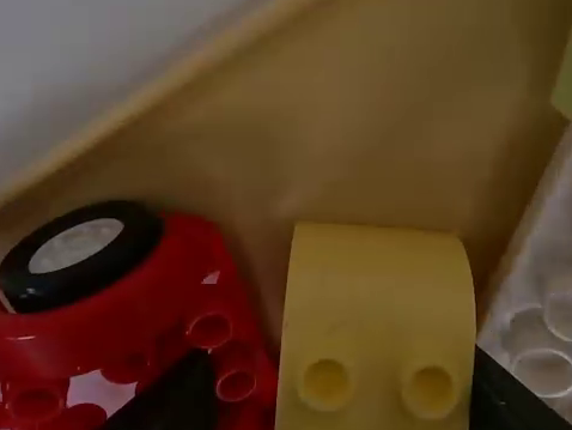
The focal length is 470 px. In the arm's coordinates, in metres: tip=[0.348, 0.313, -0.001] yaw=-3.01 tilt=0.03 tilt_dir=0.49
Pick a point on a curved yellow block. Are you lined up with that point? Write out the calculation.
Curved yellow block: at (377, 283)
Where the gripper would land: (331, 371)
Offset right in the image ≈ 0.008 m
Offset up in the image ≈ 0.025 m
Image right, in the arm's axes = (cos(yaw), sin(yaw)) = (cos(-3.01), sin(-3.01)) = (-0.991, -0.131)
Image up, in the arm's axes = (-sin(yaw), cos(yaw)) = (0.131, -0.991)
Move = offset right * image right + offset up * image up = 0.008 * (-0.991, -0.131) + 0.025 * (0.131, -0.991) = (-0.005, -0.026) m
Goal = tip + move = (0.348, 0.313) + (-0.005, -0.026) = (0.343, 0.287) m
Length of the move = sqrt((-0.005)^2 + (-0.026)^2) = 0.026 m
Lined up (within 0.02 m)? 0.026 >= 0.02, so no
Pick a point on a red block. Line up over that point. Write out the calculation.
Red block: at (163, 294)
Where the gripper would land: (331, 371)
Offset right in the image ≈ -0.027 m
Offset up in the image ≈ 0.025 m
Image right, in the arm's axes = (cos(yaw), sin(yaw)) = (cos(-3.01), sin(-3.01)) = (-0.991, -0.131)
Image up, in the arm's axes = (-sin(yaw), cos(yaw)) = (0.131, -0.991)
Move = offset right * image right + offset up * image up = -0.027 * (-0.991, -0.131) + 0.025 * (0.131, -0.991) = (0.030, -0.021) m
Goal = tip + move = (0.348, 0.313) + (0.030, -0.021) = (0.378, 0.292) m
Length of the move = sqrt(0.030^2 + (-0.021)^2) = 0.037 m
Lined up before moving (within 0.02 m)? 0.037 >= 0.02, so no
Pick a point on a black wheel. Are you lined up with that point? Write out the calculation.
Black wheel: at (79, 255)
Where the gripper would land: (331, 371)
Offset right in the image ≈ -0.041 m
Offset up in the image ≈ 0.031 m
Image right, in the arm's axes = (cos(yaw), sin(yaw)) = (cos(-3.01), sin(-3.01)) = (-0.991, -0.131)
Image up, in the arm's axes = (-sin(yaw), cos(yaw)) = (0.131, -0.991)
Move = offset right * image right + offset up * image up = -0.041 * (-0.991, -0.131) + 0.031 * (0.131, -0.991) = (0.045, -0.025) m
Goal = tip + move = (0.348, 0.313) + (0.045, -0.025) = (0.393, 0.288) m
Length of the move = sqrt(0.045^2 + (-0.025)^2) = 0.051 m
Lined up (within 0.02 m)? 0.051 >= 0.02, so no
